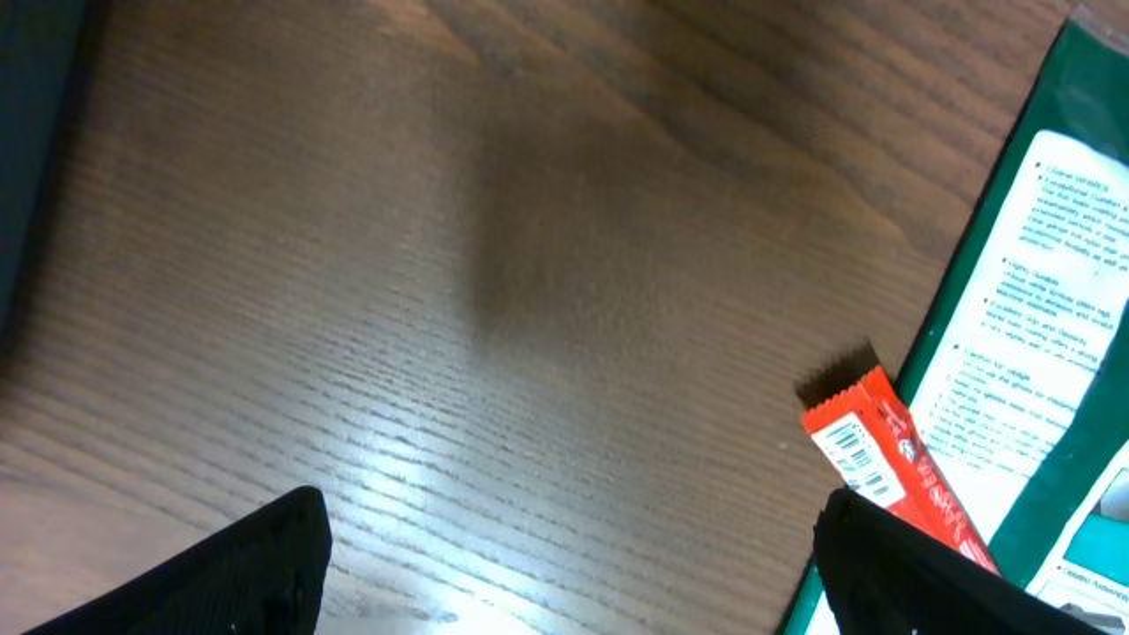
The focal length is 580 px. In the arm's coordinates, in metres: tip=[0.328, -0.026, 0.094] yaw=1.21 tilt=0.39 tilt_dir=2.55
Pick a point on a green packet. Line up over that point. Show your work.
Green packet: at (1013, 380)
Where the gripper would land: (539, 393)
Gap right in the image: about 0.162 m
Gap up in the image: about 0.006 m
Image right, in the arm's axes = (cos(yaw), sin(yaw)) = (cos(1.21), sin(1.21)) = (0.353, 0.936)
Image up, in the arm's axes = (-sin(yaw), cos(yaw)) = (-0.936, 0.353)
Move = gap right * image right + gap up * image up = 0.162 * (0.353, 0.936) + 0.006 * (-0.936, 0.353) = (0.052, 0.154) m
New position = tip + move = (0.328, -0.026) + (0.052, 0.154) = (0.380, 0.128) m
Length of the move = sqrt(0.052^2 + 0.154^2) = 0.163 m
Lined up to begin with (within 0.02 m)? 0.163 >= 0.02, so no
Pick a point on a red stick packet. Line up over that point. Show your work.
Red stick packet: at (859, 429)
Where the gripper would land: (539, 393)
Gap right in the image: about 0.107 m
Gap up in the image: about -0.010 m
Image right, in the arm's axes = (cos(yaw), sin(yaw)) = (cos(1.21), sin(1.21)) = (0.353, 0.936)
Image up, in the arm's axes = (-sin(yaw), cos(yaw)) = (-0.936, 0.353)
Move = gap right * image right + gap up * image up = 0.107 * (0.353, 0.936) + (-0.010) * (-0.936, 0.353) = (0.047, 0.097) m
New position = tip + move = (0.328, -0.026) + (0.047, 0.097) = (0.375, 0.071) m
Length of the move = sqrt(0.047^2 + 0.097^2) = 0.108 m
Lined up to begin with (within 0.02 m)? 0.108 >= 0.02, so no
